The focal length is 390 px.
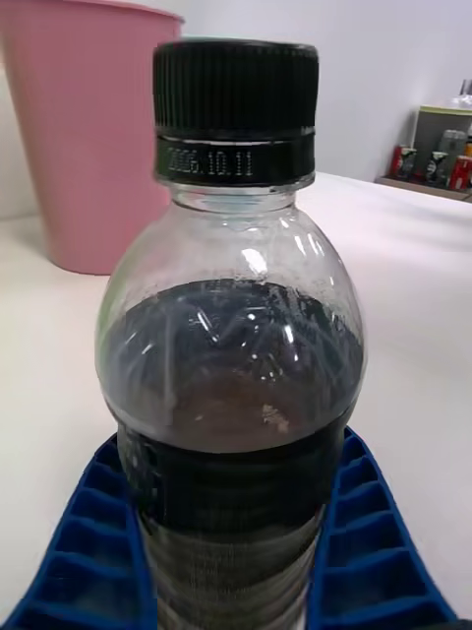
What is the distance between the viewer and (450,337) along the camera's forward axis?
32.6cm

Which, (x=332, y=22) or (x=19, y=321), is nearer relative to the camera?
(x=19, y=321)

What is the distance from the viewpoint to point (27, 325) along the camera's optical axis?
31.9 cm

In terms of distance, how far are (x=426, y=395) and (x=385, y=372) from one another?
3.1 centimetres

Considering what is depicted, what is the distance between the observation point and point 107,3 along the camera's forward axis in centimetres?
28.2

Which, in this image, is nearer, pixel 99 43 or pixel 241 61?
pixel 241 61

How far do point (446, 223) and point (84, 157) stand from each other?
21.32 inches

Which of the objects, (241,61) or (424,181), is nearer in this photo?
(241,61)

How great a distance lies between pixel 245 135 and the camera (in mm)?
75

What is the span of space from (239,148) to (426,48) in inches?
66.50

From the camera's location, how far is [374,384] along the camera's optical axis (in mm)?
271

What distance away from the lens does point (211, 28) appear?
650 millimetres

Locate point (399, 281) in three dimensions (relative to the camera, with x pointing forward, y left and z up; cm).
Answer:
(41.8, -17.9, 3.9)

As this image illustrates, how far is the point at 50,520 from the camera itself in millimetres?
178

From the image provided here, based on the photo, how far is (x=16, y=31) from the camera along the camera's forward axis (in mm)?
294

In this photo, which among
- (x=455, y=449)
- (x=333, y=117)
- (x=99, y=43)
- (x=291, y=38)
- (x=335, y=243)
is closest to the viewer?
(x=455, y=449)

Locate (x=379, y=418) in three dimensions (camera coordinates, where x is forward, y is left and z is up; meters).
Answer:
(0.243, -0.091, -0.064)

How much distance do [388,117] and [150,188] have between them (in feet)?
4.180

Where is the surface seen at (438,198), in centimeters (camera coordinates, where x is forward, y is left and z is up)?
(75.6, -40.1, 23.4)

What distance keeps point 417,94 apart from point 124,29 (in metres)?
1.507

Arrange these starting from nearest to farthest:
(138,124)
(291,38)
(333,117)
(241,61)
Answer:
(241,61)
(138,124)
(291,38)
(333,117)

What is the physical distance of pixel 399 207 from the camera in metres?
0.683
